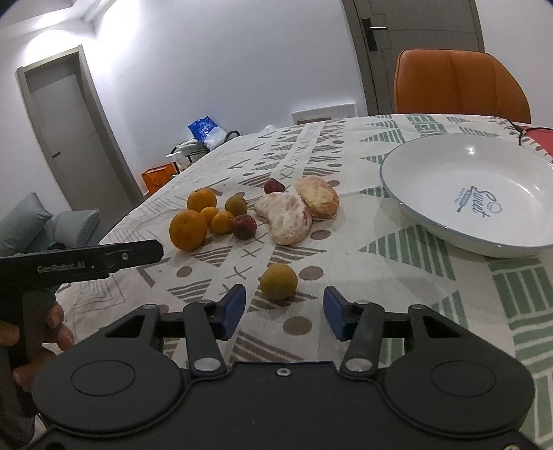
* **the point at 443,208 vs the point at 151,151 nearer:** the point at 443,208
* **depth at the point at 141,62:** 1.69 meters
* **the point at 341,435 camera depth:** 0.04 meters
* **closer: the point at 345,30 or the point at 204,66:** the point at 345,30
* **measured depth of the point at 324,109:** 1.59 meters
